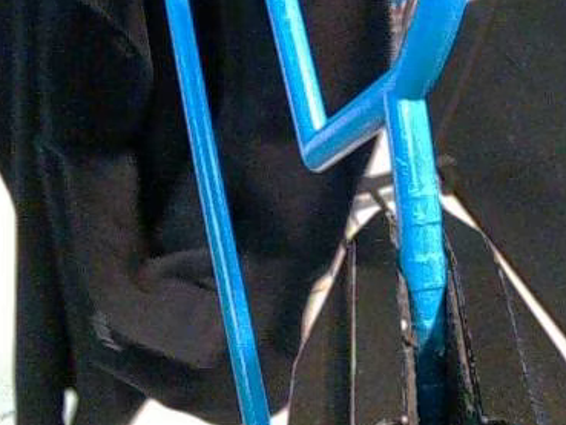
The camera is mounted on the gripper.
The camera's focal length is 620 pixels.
Measured in 3D, the distance from the blue bar at pixel column 417, row 244 to the spot at column 299, row 381 is 23 millimeters.
Measured in 3D, the distance from the spot at column 243, row 368 to the spot at column 471, row 303 is 78 millimeters.
Measured in 3D, the distance from the spot at column 223, row 276 to the spot at column 514, row 356 is 91 millimeters.
Measured in 3D, the distance from the spot at column 453, row 306 to the spot at column 398, row 396 is 16 millimeters.
The blue bar at pixel column 417, row 244 sits 82 millimeters from the camera.
From where the picture was taken, the spot at column 453, row 306 is about 79 millimeters away.
Between the spot at column 398, row 396 and the spot at column 243, row 368, the one that lies farther from the camera is the spot at column 243, row 368.
The photo places the spot at column 514, row 356 at a depth of 72 millimeters.
